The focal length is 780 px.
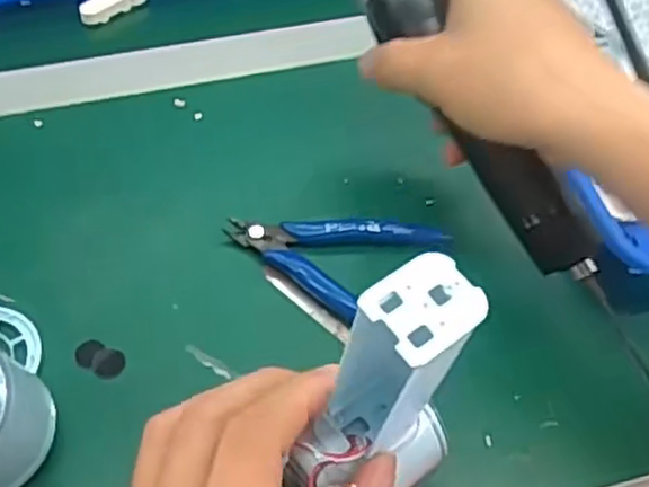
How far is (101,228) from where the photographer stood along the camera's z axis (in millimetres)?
427

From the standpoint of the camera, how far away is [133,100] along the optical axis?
0.484 meters

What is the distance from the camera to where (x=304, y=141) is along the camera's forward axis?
0.478 meters

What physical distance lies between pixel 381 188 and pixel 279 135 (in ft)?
0.231

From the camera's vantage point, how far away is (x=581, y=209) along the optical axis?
374mm

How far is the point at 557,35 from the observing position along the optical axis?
32.1 centimetres

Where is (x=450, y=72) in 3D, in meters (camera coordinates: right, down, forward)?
(0.055, -0.075, 0.342)

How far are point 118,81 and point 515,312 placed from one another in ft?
0.924

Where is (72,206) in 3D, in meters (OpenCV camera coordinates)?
(-0.141, -0.021, 0.435)

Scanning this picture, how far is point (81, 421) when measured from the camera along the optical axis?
1.190ft

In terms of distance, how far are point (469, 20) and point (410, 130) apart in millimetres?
143

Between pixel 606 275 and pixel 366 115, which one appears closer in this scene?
pixel 606 275

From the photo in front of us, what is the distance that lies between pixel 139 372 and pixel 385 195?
0.176 metres

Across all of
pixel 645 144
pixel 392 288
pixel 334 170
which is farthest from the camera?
pixel 334 170

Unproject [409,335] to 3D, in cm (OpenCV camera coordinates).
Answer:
(2.4, 2.6, 22.2)

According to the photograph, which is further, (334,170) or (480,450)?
(334,170)

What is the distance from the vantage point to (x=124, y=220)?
431 mm

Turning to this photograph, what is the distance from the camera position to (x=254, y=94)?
49.0cm

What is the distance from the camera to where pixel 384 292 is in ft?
0.751

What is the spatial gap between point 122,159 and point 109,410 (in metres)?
0.156

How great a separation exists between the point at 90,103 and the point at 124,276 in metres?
0.134

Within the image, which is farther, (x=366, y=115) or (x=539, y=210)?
(x=366, y=115)

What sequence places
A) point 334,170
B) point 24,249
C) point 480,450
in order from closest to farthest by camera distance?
point 480,450 < point 24,249 < point 334,170
